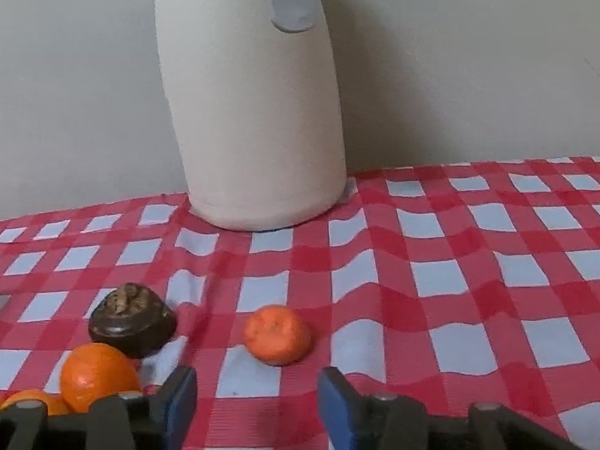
If the arm picks up the dark brown fruit @ (134, 323) and sets it down on the jug, is its sideways motion in the image leftward?
=> no
Suppose the picture is spun 180°: on which side of the jug does the dark brown fruit @ (134, 323) land, right or left?
=> right
